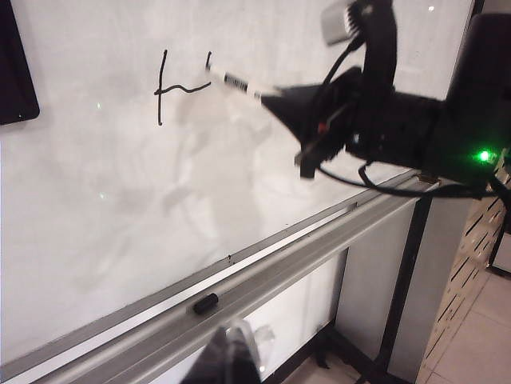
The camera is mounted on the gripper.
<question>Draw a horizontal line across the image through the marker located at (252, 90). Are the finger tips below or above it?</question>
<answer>below</answer>
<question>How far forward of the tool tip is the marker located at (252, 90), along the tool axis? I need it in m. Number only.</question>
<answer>0.302</answer>
